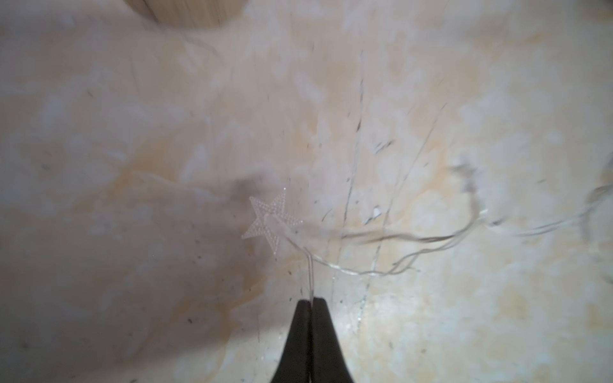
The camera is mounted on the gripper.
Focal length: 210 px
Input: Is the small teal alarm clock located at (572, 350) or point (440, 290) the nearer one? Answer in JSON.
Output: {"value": null}
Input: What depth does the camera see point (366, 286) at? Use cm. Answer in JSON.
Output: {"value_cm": 14.4}
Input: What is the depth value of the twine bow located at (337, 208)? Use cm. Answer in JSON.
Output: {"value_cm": null}
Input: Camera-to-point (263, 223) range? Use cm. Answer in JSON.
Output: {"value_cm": 13.7}
